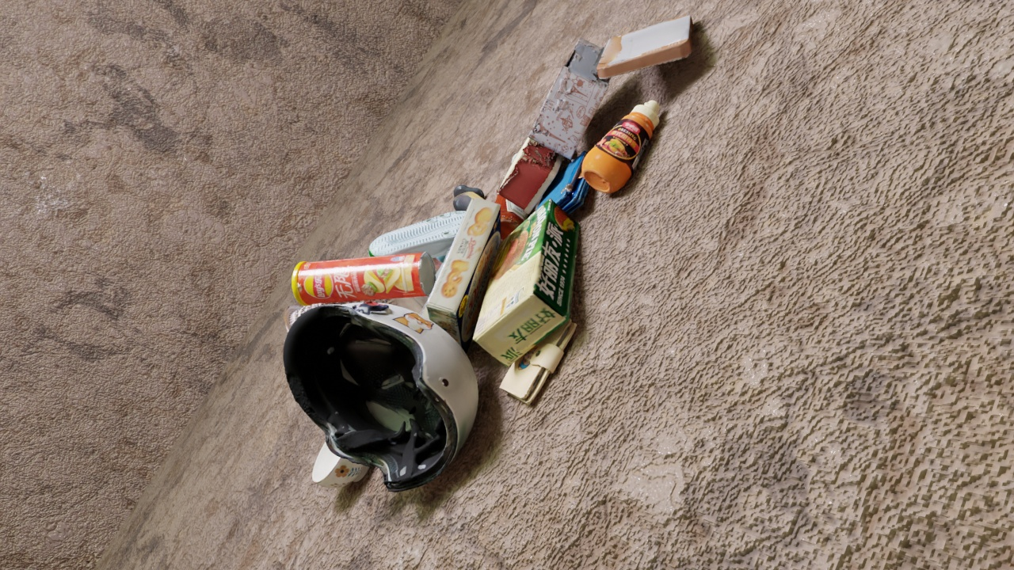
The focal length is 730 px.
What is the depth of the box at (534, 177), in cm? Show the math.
Edge pixels: (546, 146), (510, 211)
Real size ≈ 11.8 cm
Size in the image = sqrt((546 - 510)^2 + (211 - 146)^2) = 74 px
Depth = focal length * real size / size in the image = 730 * 11.8 / 74 = 116.4 cm
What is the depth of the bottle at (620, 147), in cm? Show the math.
Edge pixels: (651, 100), (601, 192)
Real size ≈ 14.5 cm
Size in the image = sqrt((651 - 601)^2 + (192 - 100)^2) = 105 px
Depth = focal length * real size / size in the image = 730 * 14.5 / 105 = 100.8 cm
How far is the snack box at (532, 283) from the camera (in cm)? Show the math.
Edge pixels: (553, 201), (503, 365)
Real size ≈ 22.6 cm
Size in the image = sqrt((553 - 503)^2 + (365 - 201)^2) = 171 px
Depth = focal length * real size / size in the image = 730 * 22.6 / 171 = 96.5 cm
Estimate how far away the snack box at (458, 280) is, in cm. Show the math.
Edge pixels: (488, 200), (445, 330)
Real size ≈ 19.8 cm
Size in the image = sqrt((488 - 445)^2 + (330 - 200)^2) = 137 px
Depth = focal length * real size / size in the image = 730 * 19.8 / 137 = 105.5 cm
